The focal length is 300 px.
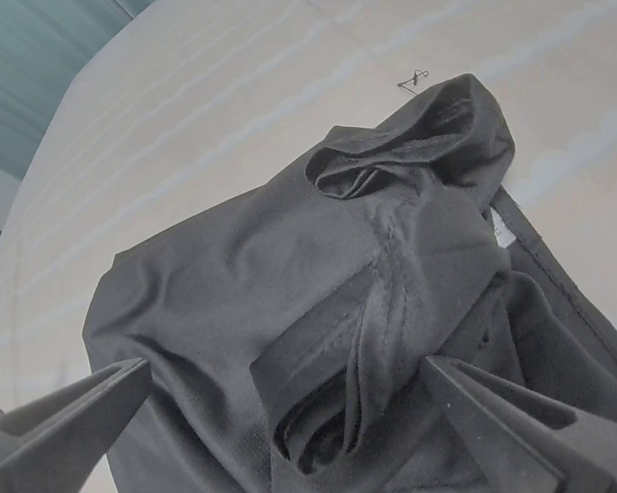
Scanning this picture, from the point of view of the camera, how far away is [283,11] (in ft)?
0.95

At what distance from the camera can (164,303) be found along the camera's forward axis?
0.599 feet

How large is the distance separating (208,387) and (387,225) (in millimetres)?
118

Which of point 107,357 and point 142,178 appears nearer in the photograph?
point 107,357

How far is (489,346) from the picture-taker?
10.6 centimetres

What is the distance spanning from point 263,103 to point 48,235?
0.41 meters

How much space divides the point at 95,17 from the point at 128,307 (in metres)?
1.69

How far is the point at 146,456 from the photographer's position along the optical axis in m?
0.15

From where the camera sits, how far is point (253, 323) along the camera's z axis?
146mm

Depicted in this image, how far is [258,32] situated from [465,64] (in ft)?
0.81

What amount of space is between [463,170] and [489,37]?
0.420 ft

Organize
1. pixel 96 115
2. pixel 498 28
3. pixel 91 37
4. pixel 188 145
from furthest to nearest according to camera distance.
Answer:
pixel 91 37, pixel 96 115, pixel 188 145, pixel 498 28

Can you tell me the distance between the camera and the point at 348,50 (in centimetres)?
21.5

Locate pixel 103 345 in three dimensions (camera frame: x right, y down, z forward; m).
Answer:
(-0.140, 0.072, 0.173)

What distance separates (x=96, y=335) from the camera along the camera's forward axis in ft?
0.59

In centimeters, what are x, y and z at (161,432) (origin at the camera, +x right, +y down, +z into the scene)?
(-8.1, 11.0, 14.4)

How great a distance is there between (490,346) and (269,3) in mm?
437

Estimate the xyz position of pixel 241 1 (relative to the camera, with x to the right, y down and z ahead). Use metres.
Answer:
(-0.100, -0.389, 0.370)

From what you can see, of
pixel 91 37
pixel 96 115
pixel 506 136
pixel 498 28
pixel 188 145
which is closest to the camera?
pixel 506 136

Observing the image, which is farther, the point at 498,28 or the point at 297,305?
the point at 498,28

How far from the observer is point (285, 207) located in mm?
166

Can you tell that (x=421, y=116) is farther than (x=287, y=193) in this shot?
No

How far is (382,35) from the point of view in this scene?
20.6cm
